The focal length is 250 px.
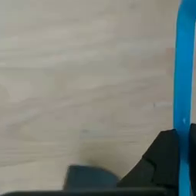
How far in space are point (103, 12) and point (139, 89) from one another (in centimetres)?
5.8

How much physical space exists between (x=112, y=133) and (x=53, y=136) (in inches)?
1.75

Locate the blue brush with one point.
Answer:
[182, 65]

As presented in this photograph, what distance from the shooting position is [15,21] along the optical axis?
0.600 feet

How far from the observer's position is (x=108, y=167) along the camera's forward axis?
20.0 cm

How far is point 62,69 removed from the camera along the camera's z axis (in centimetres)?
18.5

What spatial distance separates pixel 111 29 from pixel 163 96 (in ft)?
0.195

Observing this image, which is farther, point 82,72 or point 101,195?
point 82,72

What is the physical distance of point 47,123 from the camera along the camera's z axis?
0.655 ft

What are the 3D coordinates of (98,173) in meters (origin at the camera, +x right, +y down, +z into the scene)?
(0.001, 0.056, 0.192)

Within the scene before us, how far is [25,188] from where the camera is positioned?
22.0 centimetres

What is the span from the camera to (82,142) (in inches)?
7.80

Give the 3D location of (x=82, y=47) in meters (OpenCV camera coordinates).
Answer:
(-0.009, -0.035, 0.178)

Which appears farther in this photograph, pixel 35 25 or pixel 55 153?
pixel 55 153

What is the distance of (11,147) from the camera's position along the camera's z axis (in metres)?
0.211

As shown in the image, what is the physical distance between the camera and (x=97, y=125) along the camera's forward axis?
0.192 m

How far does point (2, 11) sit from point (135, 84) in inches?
3.98

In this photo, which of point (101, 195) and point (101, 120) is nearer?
point (101, 195)
